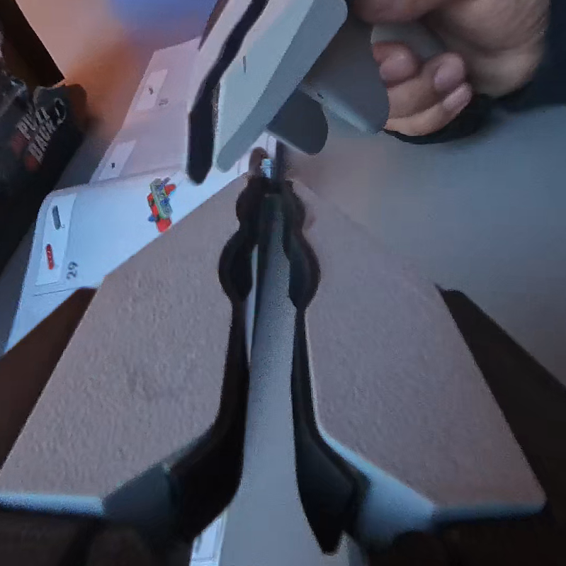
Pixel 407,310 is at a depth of 92 mm.
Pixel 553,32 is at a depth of 250 mm.
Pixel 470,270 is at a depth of 231 mm.
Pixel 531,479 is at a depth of 69 mm.
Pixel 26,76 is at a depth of 356 mm.
